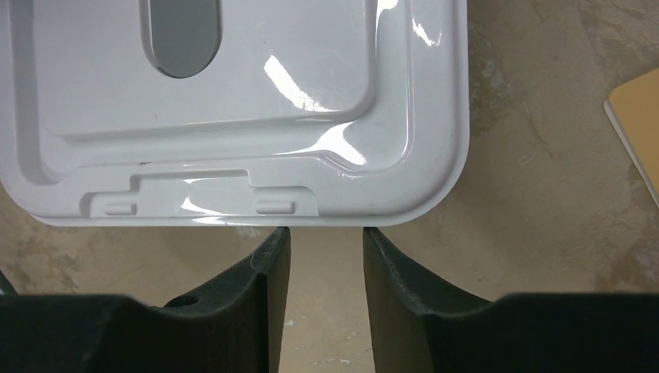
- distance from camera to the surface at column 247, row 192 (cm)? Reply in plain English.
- The surface at column 247, row 192 appears at a camera distance of 14.0 cm.
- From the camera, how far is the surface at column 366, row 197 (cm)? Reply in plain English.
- Along the camera's viewing axis, the surface at column 366, row 197 is 12.8 cm out.
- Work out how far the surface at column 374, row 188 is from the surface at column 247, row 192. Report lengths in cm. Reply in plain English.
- The surface at column 374, row 188 and the surface at column 247, row 192 sit about 5.0 cm from each other.
